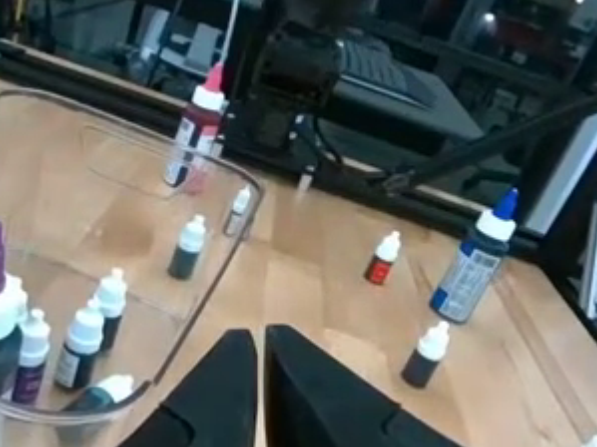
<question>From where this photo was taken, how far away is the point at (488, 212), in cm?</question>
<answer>56.6 cm.</answer>
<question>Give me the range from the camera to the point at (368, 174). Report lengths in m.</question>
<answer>0.808 m.</answer>
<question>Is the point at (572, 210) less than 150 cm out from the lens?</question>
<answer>Yes.</answer>
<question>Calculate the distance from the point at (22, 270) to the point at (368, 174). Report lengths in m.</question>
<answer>0.497 m.</answer>
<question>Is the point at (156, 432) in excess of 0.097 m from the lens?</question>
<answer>No.</answer>
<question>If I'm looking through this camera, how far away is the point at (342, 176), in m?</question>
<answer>0.781 m.</answer>
